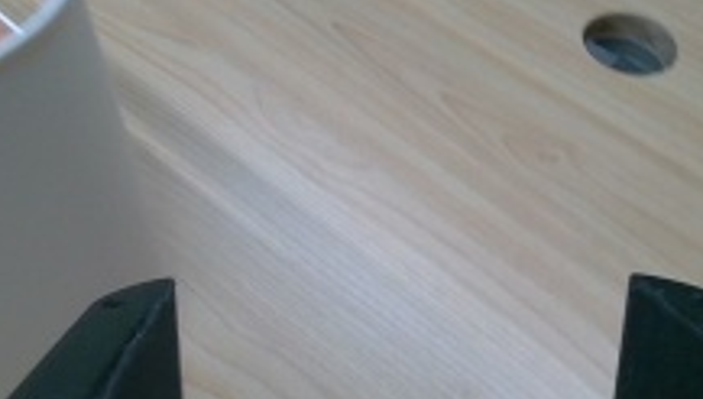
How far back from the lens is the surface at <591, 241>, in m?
Maybe 0.310 m.
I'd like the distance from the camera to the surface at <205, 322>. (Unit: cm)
The camera is 27.9 cm from the surface at <205, 322>.
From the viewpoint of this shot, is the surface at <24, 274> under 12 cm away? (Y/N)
N
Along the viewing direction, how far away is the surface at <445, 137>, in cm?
I'd say 34.5 cm.
